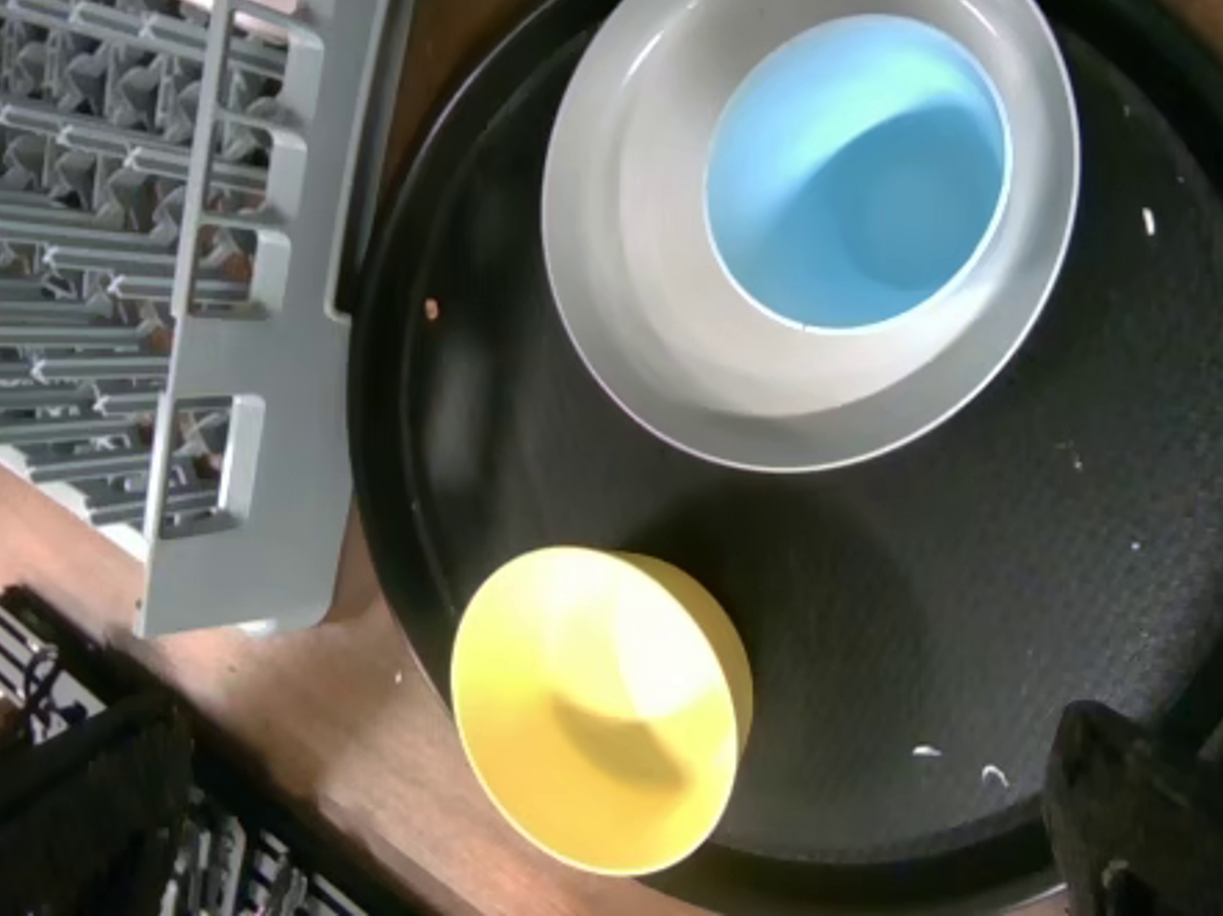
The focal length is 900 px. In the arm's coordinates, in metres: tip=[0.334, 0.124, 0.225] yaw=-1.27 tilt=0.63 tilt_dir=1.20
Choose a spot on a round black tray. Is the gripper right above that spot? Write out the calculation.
Round black tray: at (1077, 552)
Where the gripper would land: (965, 488)
Gap right in the image ~ 0.034 m
Gap up in the image ~ -0.018 m
Image right, in the arm's axes = (cos(yaw), sin(yaw)) = (cos(-1.27), sin(-1.27)) = (0.296, -0.955)
Image up, in the arm's axes = (-sin(yaw), cos(yaw)) = (0.955, 0.296)
Move = gap right * image right + gap up * image up = 0.034 * (0.296, -0.955) + (-0.018) * (0.955, 0.296) = (-0.007, -0.038) m
New position = tip + move = (0.334, 0.124) + (-0.007, -0.038) = (0.327, 0.086) m
Distance to move = sqrt((-0.007)**2 + (-0.038)**2) = 0.039 m
Lined up (within 0.02 m)? 0.039 >= 0.02, so no
